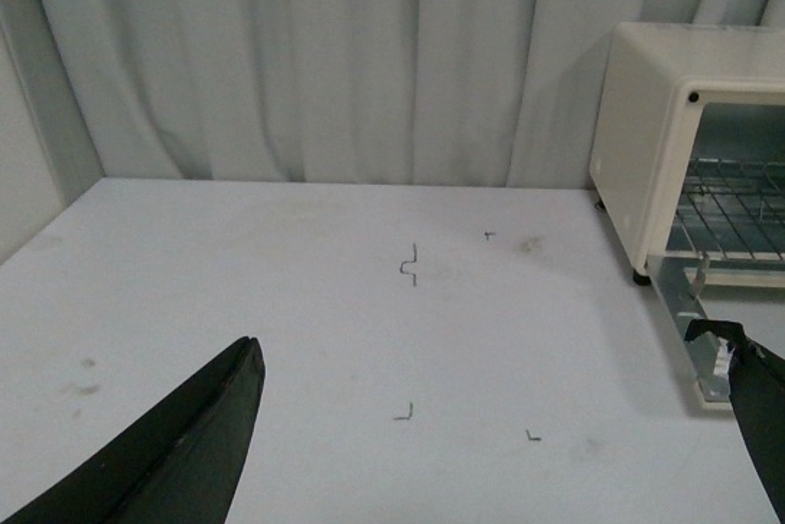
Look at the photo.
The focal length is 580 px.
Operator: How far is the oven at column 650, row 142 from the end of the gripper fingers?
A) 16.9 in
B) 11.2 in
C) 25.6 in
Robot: A
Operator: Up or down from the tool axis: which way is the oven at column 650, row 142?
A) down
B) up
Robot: A
